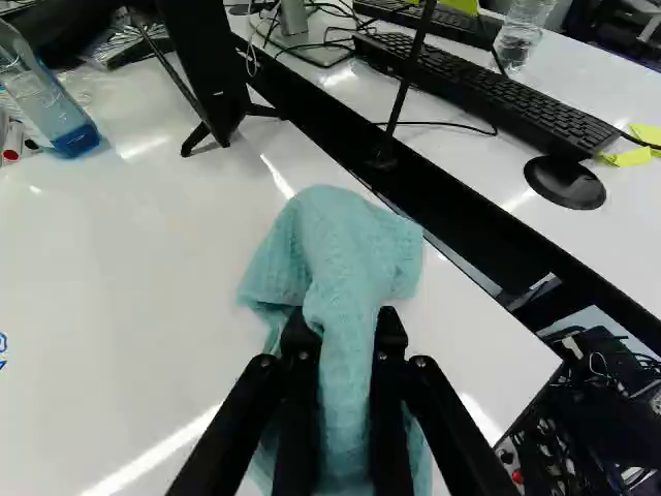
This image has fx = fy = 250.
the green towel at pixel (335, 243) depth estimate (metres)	0.130
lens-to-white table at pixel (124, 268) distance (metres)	0.232
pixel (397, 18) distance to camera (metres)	0.553
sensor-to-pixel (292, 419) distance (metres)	0.098
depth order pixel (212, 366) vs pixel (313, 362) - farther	pixel (212, 366)
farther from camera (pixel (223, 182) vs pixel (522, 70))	pixel (522, 70)
